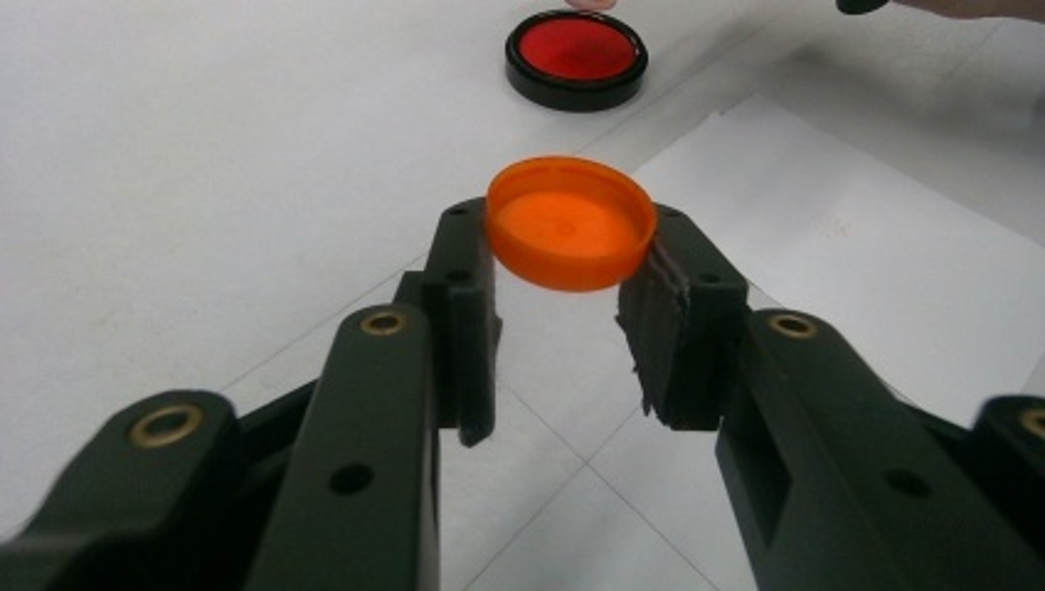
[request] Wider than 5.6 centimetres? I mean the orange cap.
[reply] no
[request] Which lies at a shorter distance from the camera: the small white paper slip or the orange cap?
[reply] orange cap
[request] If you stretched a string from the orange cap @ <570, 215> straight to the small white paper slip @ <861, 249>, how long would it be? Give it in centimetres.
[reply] 15.6
